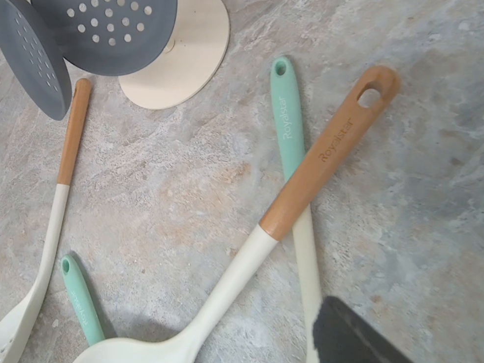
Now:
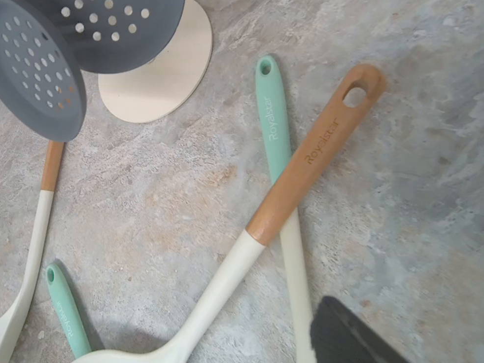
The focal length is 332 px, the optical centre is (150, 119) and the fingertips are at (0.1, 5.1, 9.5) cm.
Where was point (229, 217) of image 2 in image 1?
[242, 213]
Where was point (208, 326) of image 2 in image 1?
[219, 318]
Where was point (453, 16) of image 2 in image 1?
[468, 21]
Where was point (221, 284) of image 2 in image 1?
[233, 278]
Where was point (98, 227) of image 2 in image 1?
[112, 220]
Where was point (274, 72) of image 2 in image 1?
[289, 73]
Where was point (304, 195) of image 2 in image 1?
[317, 192]
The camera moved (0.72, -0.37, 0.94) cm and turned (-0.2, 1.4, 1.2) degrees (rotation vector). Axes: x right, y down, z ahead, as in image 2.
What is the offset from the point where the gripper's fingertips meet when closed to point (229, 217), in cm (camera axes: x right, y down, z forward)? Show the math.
Match in image 1: (242, 213)
Lens distortion: small
With the camera's turn undone = (242, 213) rotated by (0.2, -1.4, -1.2) degrees = (235, 209)
Disparity in y = 209 − 217 = -8 px, too small to triangulate
Depth ≈ 26.9 cm
Right of the camera ≈ 6.4 cm
Down from the camera ≈ 7.4 cm
From the fingertips = (right, down, depth) − fingertips = (6.4, 7.4, 26.9) − (0.1, 5.1, 9.5) = (6.3, 2.3, 17.4) cm
Between the fingers? no
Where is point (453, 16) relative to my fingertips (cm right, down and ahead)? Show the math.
Match in image 1: (468, 21)
Lens distortion: small
With the camera's turn undone = (468, 21) rotated by (0.2, -1.4, -1.2) degrees = (451, 16)
Disparity in x = 451 − 453 = -2 px, too small to triangulate
Depth ≈ 22.5 cm
Right of the camera ≈ 20.6 cm
Down from the camera ≈ -6.6 cm
From the fingertips = (right, down, depth) − fingertips = (20.6, -6.6, 22.5) − (0.1, 5.1, 9.5) = (20.5, -11.7, 13.0) cm
Between the fingers? no
